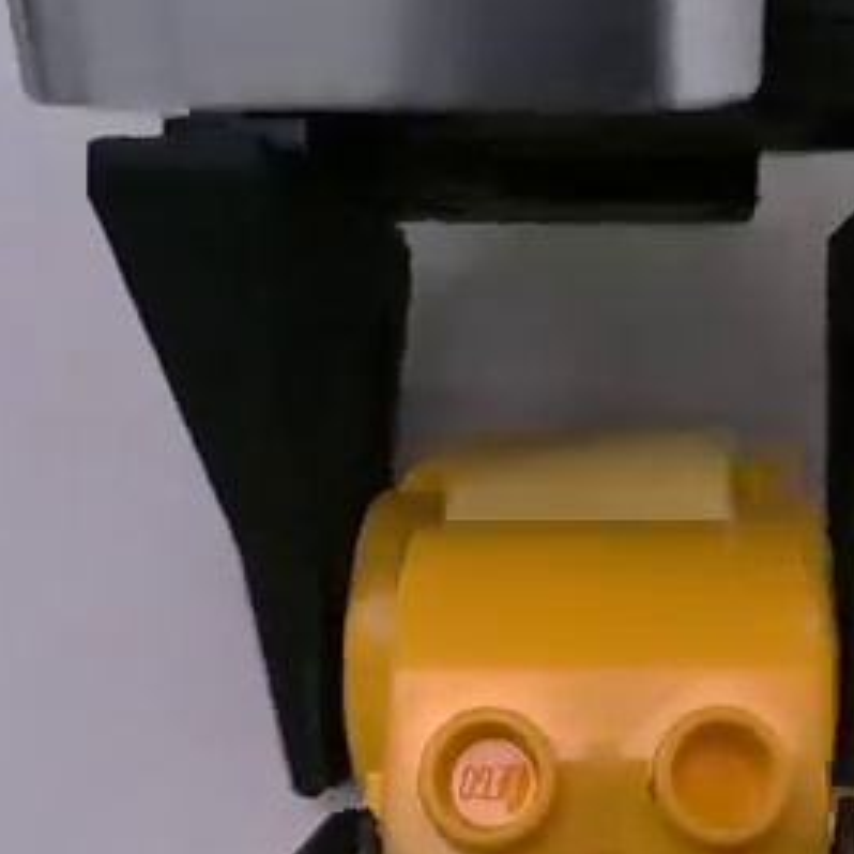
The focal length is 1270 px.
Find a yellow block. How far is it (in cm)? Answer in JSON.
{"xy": [589, 656], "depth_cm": 9.3}
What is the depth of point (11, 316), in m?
0.20
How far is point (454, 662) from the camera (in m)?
0.09
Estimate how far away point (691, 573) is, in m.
0.10
